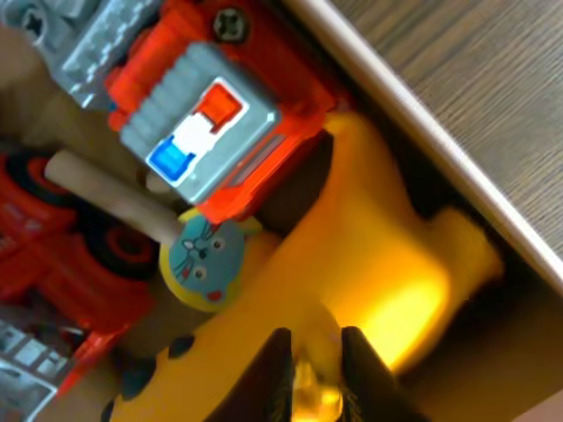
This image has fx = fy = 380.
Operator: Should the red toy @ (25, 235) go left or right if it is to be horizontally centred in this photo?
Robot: Right
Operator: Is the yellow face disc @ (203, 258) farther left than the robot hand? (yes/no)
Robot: Yes
